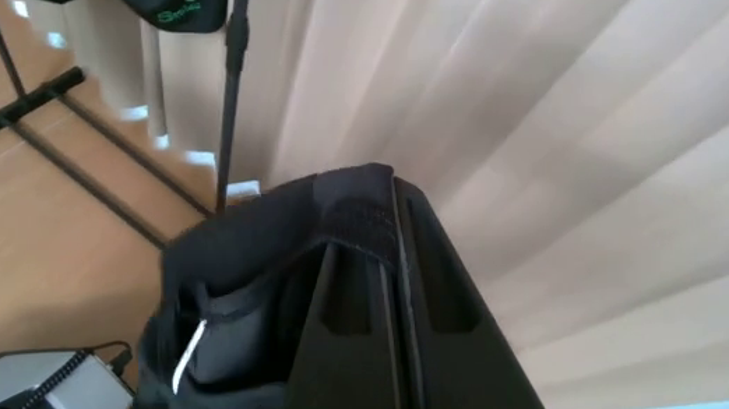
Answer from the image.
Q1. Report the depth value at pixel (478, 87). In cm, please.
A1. 73.7 cm

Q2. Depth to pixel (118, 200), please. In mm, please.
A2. 1321 mm

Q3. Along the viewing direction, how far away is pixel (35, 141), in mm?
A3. 1322 mm

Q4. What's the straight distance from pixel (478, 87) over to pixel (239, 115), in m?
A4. 0.650 m

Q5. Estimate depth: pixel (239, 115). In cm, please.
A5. 115.4 cm

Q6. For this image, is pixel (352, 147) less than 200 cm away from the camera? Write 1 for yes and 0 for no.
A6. 1

